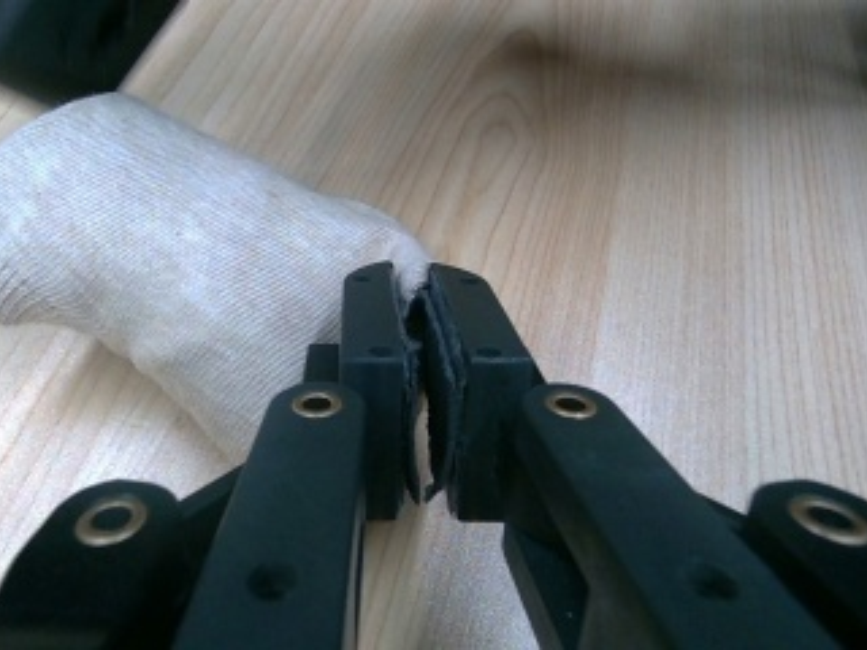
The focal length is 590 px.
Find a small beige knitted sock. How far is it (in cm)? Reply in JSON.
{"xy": [125, 236], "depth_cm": 9.1}
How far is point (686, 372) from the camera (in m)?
0.127
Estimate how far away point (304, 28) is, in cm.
19.6
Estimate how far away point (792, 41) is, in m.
0.195
